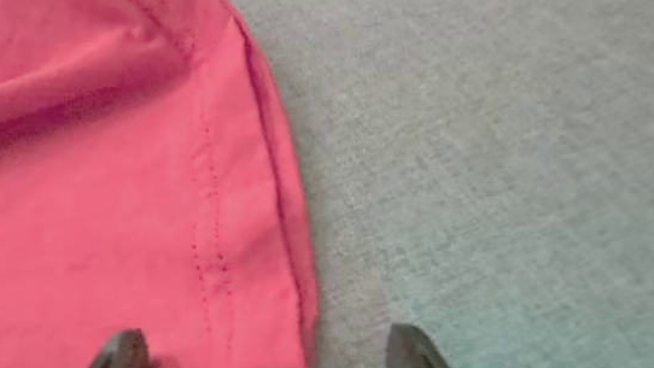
The distance from the camera to the point at column 457, row 244 is 11.5 cm.
The distance from the camera to the point at column 204, row 343 is 10.1 cm.
Of the point at column 185, row 130 and the point at column 450, row 311, the one in front from the camera's view is the point at column 450, row 311.
The point at column 596, row 112 is at a depth of 14.0 cm.
The z-distance from the camera to the point at column 227, row 130 is 13.6 cm.
The camera sees the point at column 99, row 345 at a depth of 10.3 cm.
